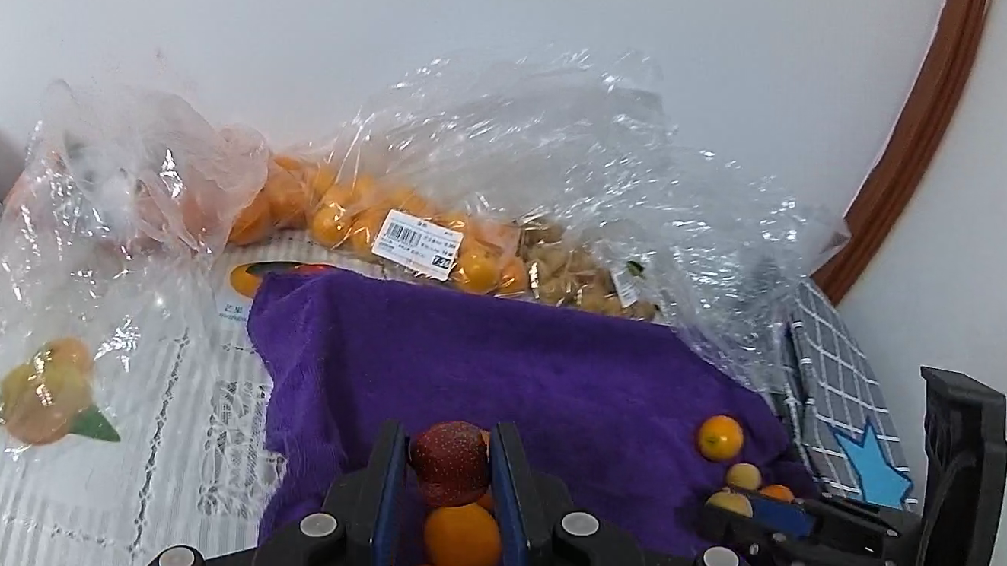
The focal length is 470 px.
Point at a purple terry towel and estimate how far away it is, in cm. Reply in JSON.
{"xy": [607, 401], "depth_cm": 29.6}
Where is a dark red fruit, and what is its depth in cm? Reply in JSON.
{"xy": [447, 459], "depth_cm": 11.7}
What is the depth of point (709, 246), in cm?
35.2
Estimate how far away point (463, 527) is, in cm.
17.0
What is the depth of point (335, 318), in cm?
23.9
